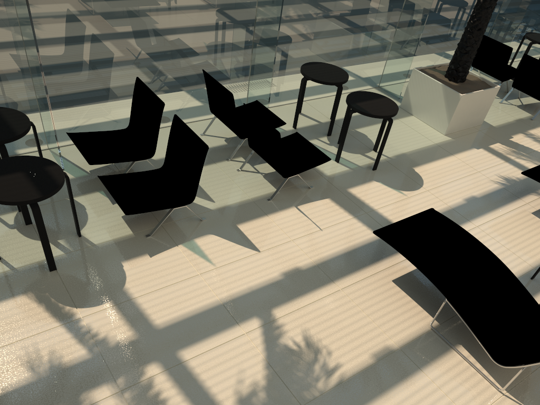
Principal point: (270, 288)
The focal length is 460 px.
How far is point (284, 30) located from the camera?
20.8ft

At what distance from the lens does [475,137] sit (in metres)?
7.37

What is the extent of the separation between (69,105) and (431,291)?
4.58 m

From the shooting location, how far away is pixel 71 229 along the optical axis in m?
4.63

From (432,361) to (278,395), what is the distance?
1465 mm

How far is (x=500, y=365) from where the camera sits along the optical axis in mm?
3872

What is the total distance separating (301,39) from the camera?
21.6 feet

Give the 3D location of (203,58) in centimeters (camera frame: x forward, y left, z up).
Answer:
(591, 86, 295)

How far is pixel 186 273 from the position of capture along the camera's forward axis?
4430 mm

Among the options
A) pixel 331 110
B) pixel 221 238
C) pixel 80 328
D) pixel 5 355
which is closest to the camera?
pixel 5 355

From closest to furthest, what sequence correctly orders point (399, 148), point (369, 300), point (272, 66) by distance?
point (369, 300) → point (272, 66) → point (399, 148)

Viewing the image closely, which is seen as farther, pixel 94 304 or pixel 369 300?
pixel 369 300

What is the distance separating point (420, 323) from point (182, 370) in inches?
89.8

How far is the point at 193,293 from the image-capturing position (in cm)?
426

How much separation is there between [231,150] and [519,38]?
7740 mm

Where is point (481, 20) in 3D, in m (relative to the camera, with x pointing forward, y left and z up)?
(6.62, -3.05, 3.85)

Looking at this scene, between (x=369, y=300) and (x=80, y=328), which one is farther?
(x=369, y=300)

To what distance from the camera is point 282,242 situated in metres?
4.95

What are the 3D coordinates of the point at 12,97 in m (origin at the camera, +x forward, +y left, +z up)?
(4.94, 2.76, 2.05)

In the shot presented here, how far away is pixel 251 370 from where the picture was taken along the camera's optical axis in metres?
3.78

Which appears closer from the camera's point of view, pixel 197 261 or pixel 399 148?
pixel 197 261

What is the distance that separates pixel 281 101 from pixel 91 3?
3.11 meters

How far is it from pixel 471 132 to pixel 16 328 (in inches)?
280
